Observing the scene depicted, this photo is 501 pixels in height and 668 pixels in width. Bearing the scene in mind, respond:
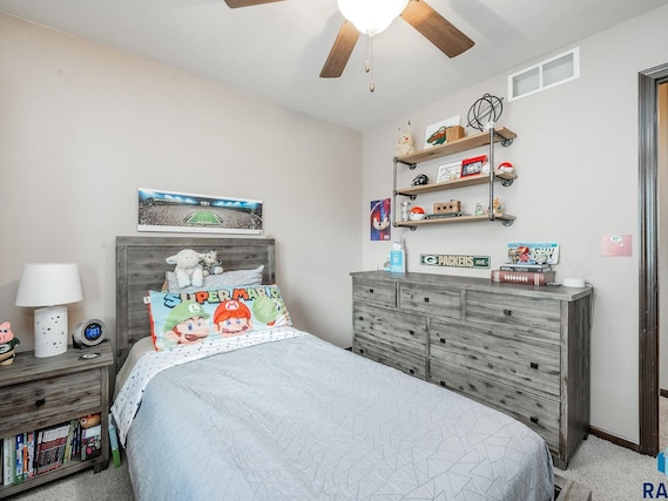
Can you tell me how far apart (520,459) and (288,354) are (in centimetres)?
111

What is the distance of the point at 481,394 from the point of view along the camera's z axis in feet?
6.94

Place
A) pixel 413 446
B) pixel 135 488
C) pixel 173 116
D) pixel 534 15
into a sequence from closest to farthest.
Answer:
pixel 413 446 → pixel 135 488 → pixel 534 15 → pixel 173 116

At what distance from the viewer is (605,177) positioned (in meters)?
2.07

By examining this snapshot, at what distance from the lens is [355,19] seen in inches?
52.4

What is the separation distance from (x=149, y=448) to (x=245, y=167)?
2.14m

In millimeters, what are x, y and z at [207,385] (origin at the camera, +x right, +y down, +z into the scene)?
(-564, 596, 1343)

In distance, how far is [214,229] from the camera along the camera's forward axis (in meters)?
2.48

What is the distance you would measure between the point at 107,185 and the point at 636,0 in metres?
3.36

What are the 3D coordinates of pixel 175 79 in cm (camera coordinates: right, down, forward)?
(-122, -132, 232)

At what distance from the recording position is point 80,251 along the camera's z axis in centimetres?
193

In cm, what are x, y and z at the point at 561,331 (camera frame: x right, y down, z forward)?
(126, 45, 179)

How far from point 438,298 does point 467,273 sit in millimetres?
568

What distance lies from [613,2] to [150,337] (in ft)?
11.3

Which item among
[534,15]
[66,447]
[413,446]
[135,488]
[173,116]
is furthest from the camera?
[173,116]

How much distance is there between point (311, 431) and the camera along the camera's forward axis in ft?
3.44

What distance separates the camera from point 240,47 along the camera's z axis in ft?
6.80

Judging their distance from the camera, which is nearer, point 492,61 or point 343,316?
point 492,61

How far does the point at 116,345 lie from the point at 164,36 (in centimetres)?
207

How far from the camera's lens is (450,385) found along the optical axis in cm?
228

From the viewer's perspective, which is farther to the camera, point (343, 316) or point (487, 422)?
point (343, 316)

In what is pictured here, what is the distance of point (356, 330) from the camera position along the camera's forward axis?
2938mm

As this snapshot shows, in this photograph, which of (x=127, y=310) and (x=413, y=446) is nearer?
(x=413, y=446)
